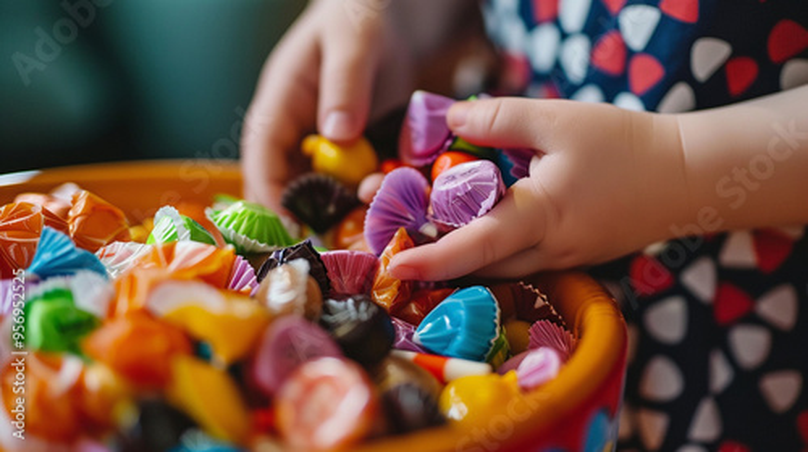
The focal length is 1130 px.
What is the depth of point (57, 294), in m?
0.343
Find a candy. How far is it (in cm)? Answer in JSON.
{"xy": [210, 317], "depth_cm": 31.3}
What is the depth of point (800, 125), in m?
0.424
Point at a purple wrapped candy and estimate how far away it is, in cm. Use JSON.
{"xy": [288, 351], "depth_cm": 31.7}
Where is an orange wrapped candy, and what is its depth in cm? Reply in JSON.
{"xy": [172, 268], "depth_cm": 36.3}
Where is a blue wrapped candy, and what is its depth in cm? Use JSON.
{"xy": [461, 325], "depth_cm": 37.7}
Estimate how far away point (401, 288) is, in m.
0.404
